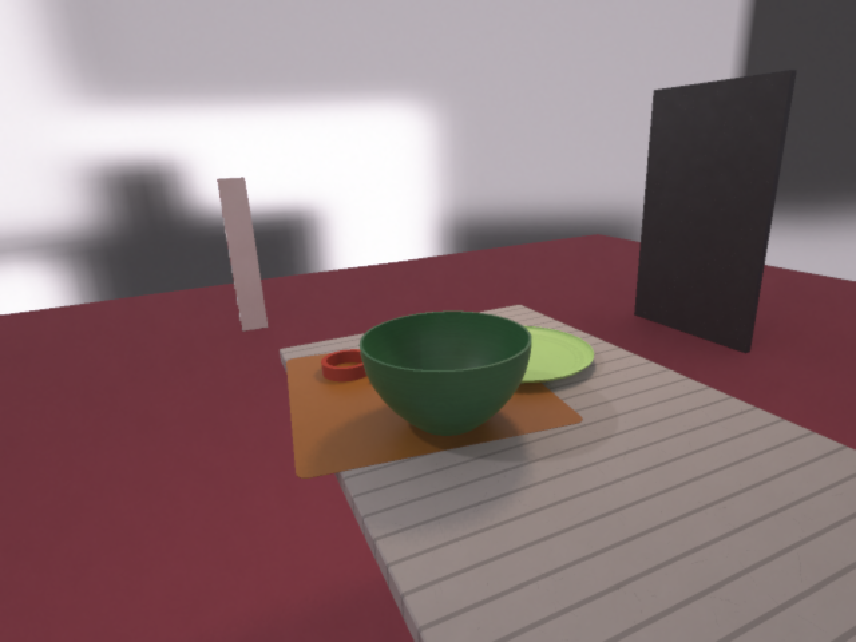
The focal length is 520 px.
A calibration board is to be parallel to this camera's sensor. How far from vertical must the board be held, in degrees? approximately 19°
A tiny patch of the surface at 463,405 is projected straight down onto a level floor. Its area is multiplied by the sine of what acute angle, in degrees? approximately 23°
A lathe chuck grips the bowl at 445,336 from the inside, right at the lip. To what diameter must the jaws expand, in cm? approximately 23.5 cm
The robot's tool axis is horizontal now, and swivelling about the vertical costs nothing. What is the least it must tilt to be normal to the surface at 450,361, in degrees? approximately 33°
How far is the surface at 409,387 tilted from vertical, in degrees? approximately 10°
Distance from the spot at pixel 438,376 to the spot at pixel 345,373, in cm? approximately 33.2 cm
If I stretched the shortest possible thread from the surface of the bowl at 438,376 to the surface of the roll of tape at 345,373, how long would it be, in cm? approximately 11.9 cm
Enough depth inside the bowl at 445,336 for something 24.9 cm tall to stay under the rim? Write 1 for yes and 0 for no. 0
